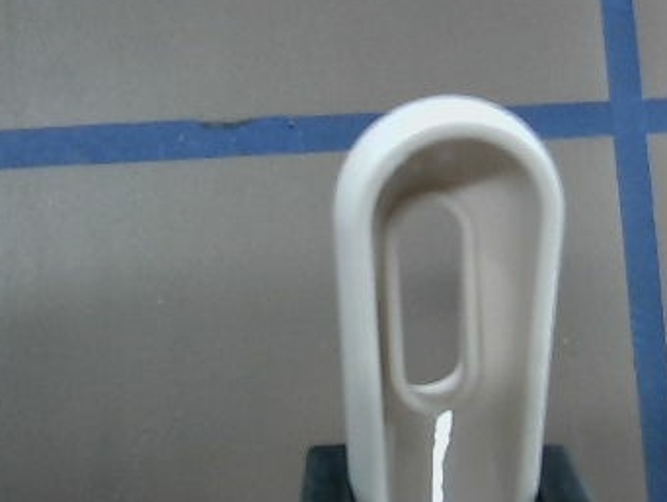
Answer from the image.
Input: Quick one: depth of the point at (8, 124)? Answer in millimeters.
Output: It's roughly 234 millimeters from the lens.
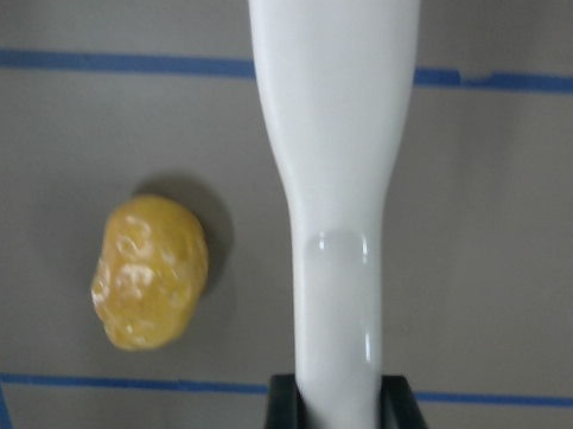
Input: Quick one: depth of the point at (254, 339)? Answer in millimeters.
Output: It's roughly 378 millimeters from the lens.
